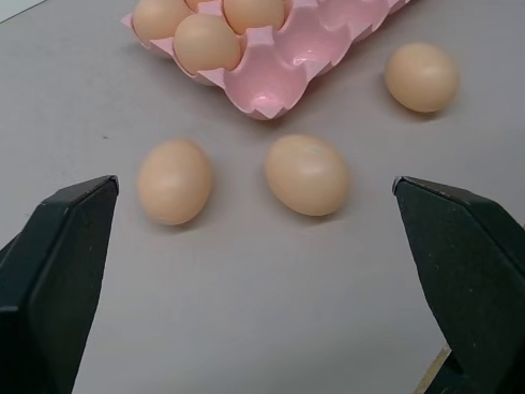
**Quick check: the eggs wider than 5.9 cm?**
No.

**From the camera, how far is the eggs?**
20.5 cm.

